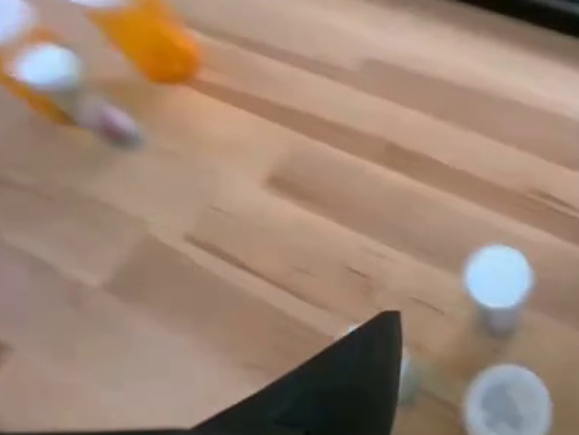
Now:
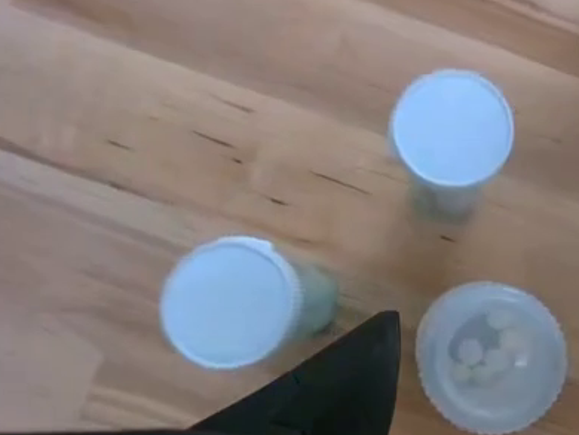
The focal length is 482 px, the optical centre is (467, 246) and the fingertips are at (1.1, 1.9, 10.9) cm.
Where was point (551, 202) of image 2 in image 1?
[570, 333]
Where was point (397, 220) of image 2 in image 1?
[463, 334]
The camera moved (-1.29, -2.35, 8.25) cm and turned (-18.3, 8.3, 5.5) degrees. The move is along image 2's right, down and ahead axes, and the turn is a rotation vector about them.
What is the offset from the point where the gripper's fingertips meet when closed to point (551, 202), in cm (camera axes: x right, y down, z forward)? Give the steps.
Same point in image 1: (570, 333)
Lens distortion: small
With the camera's turn undone = (570, 333) rotated by (18.3, -8.3, -5.5) degrees = (498, 171)
Disparity in x = 498 − 551 = -53 px
Pixels from centre = 498 − 467 = 31 px
Depth = (focal length × move right − pixels from centre × move ahead) ÷ disparity = (482 × (-1.29) − 31 × 8.25) ÷ (-53) = (-621.78 − 255.75) ÷ (-53) = -877.53 ÷ (-53) = 16.6 cm
Right of the camera = (x − centre x) × depth ÷ focal length = (551 − 467) × 16.6 ÷ 482 = 2.9 cm
Down from the camera = (y − centre y) × depth ÷ focal length = (202 − 246) × 16.6 ÷ 482 = -1.5 cm
From the fingertips = (right, down, depth) − fingertips = (2.9, -1.5, 16.6) − (1.1, 1.9, 10.9) = (1.8, -3.4, 5.7) cm
Between the fingers? no
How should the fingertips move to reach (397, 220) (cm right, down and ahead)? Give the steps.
Same point in image 1: (463, 334)
Lens distortion: small
With the camera's turn undone = (463, 334) rotated by (18.3, -8.3, -5.5) degrees = (393, 182)
Disparity in y = 182 − 220 = -38 px
Pixels from centre = 182 − 246 = -64 px
Depth = (focal length × move down − pixels from centre × move ahead) ÷ disparity = (482 × (-2.35) − (-64) × 8.25) ÷ (-38) = (-1132.7 − (-528)) ÷ (-38) = -604.7 ÷ (-38) = 15.9 cm
Right of the camera = (x − centre x) × depth ÷ focal length = (397 − 467) × 15.9 ÷ 482 = -2.3 cm
Down from the camera = (y − centre y) × depth ÷ focal length = (220 − 246) × 15.9 ÷ 482 = -0.9 cm
From the fingertips = (right, down, depth) − fingertips = (-2.3, -0.9, 15.9) − (1.1, 1.9, 10.9) = (-3.4, -2.8, 5.0) cm
Between the fingers? no
